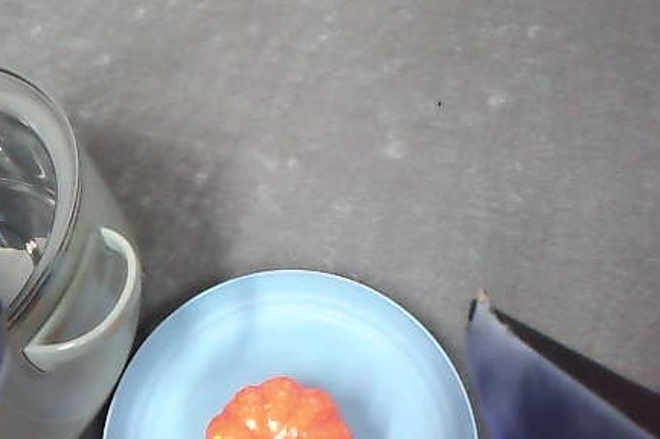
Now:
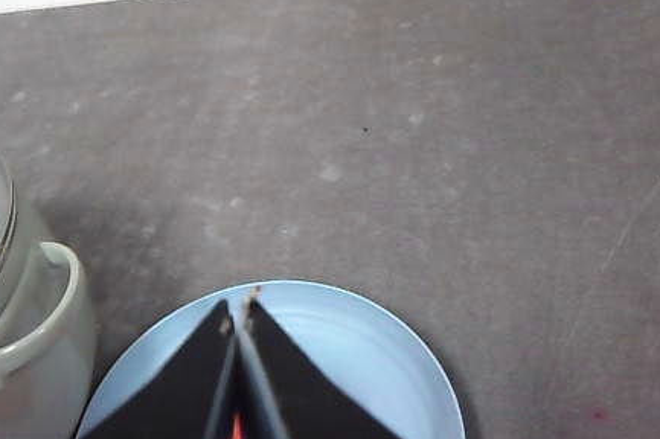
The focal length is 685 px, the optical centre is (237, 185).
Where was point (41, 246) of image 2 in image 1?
[102, 232]
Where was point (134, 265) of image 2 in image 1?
[184, 214]
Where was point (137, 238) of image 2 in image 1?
[190, 184]
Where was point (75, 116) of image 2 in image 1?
[139, 24]
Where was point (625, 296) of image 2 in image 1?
out of view
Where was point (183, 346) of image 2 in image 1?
on the gripper
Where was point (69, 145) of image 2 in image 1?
[130, 59]
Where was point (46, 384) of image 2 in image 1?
[93, 358]
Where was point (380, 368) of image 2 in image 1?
[408, 380]
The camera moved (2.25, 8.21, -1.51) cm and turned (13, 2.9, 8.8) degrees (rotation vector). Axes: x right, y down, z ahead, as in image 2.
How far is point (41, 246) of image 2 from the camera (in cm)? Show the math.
In image 1: (102, 232)
Lens distortion: small
Corrected for the turn = (102, 232) rotated by (-13, -2.9, -8.8) degrees = (80, 419)
Shift in y = 419 - 246 = 173 px
Pixels from centre = 419 - 185 = 234 px
Depth = (focal length * move down - pixels from centre * move ahead) / shift = (685 * 8.21 - 234 * (-1.51)) / 173 = (5623.85 - (-353.34)) / 173 = 5977.19 / 173 = 34.6 cm
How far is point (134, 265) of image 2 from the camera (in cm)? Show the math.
In image 1: (184, 214)
Lens distortion: small
Corrected for the turn = (184, 214) rotated by (-13, -2.9, -8.8) degrees = (164, 385)
Shift in y = 385 - 265 = 120 px
Pixels from centre = 385 - 185 = 200 px
Depth = (focal length * move down - pixels from centre * move ahead) / shift = (685 * 8.21 - 200 * (-1.51)) / 120 = (5623.85 - (-302)) / 120 = 5925.85 / 120 = 49.4 cm
